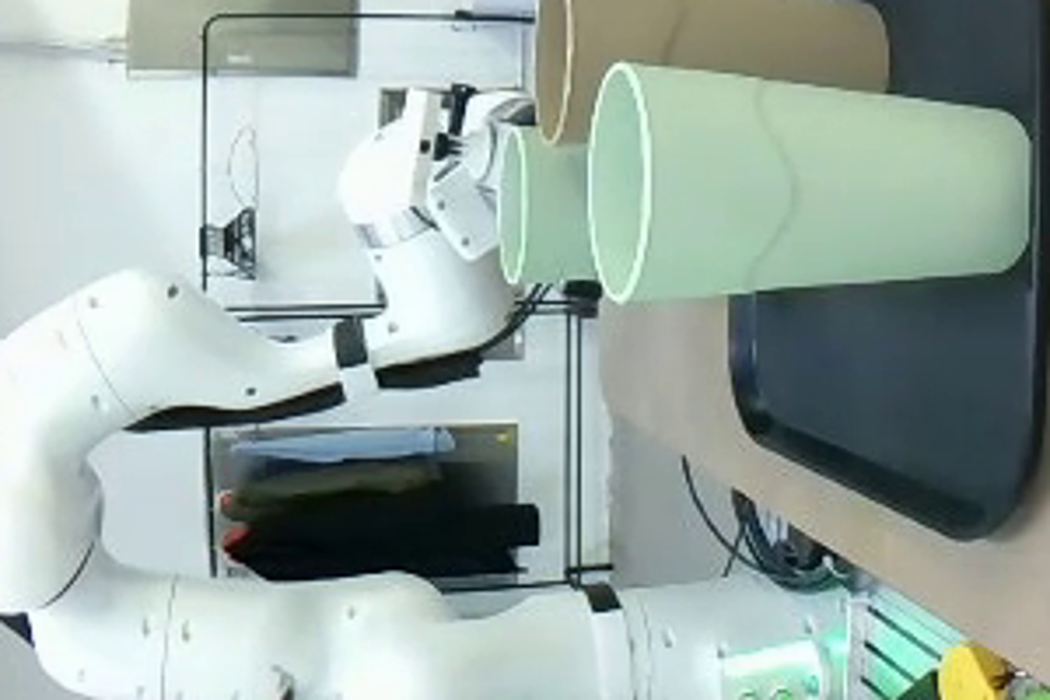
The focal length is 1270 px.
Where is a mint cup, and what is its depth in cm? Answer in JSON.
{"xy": [736, 183], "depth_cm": 42.3}
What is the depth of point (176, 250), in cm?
409.4
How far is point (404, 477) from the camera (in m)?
4.14
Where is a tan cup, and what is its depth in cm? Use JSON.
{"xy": [603, 15], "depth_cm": 53.9}
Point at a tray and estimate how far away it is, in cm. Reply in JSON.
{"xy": [897, 390], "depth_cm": 58.6}
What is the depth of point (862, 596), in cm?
94.9
